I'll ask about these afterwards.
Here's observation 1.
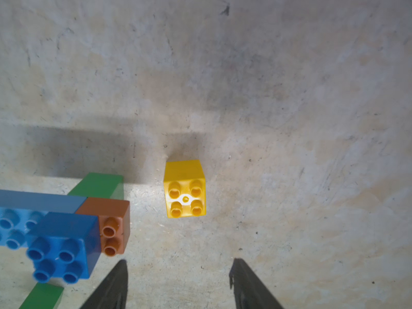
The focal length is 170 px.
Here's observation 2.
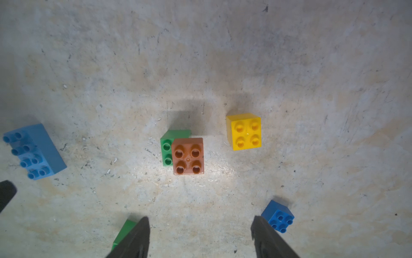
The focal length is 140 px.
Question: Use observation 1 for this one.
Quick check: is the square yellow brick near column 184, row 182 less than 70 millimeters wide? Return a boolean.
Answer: true

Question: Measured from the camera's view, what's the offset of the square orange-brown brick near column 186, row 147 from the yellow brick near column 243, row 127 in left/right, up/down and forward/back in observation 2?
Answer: 60 millimeters left, then 19 millimeters down, then 12 millimeters back

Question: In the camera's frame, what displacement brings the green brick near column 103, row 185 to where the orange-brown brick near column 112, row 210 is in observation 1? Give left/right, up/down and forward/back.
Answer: 19 millimeters right, then 13 millimeters down, then 28 millimeters back

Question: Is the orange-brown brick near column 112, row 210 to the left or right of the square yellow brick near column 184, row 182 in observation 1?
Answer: left

